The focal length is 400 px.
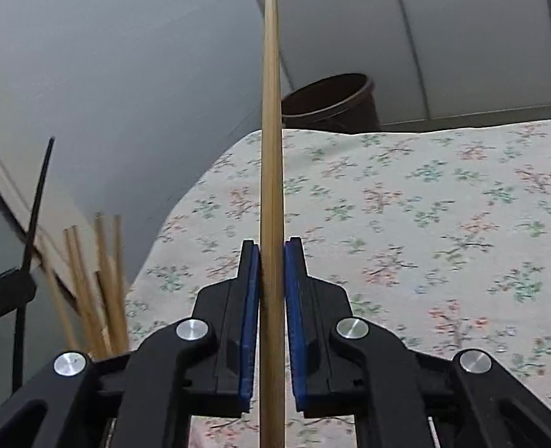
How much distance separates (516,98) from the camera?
0.899m

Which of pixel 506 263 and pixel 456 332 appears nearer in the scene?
pixel 456 332

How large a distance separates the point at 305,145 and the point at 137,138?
1.031 ft

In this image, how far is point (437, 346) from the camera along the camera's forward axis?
308mm

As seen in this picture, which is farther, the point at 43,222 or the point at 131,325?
the point at 131,325

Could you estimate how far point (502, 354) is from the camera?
0.900 ft

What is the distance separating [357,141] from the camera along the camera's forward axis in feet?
1.989

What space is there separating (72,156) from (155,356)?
59.9 centimetres

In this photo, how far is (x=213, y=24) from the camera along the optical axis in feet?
2.818

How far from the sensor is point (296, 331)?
0.087 m

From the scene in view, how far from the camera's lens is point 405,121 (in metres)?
1.092

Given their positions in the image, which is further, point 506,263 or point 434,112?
point 434,112

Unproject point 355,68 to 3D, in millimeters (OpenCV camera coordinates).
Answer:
(232, -437, 1045)

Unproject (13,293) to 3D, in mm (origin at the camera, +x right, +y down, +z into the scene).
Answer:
(-131, 41, 167)

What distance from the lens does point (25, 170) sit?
386mm

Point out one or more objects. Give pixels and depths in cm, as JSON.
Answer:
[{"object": "floral cloth", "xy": [472, 246], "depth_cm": 37.2}, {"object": "bamboo chopstick", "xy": [271, 118], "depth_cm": 13.9}]

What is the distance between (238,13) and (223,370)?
3.428ft

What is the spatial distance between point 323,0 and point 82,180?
78.2 cm
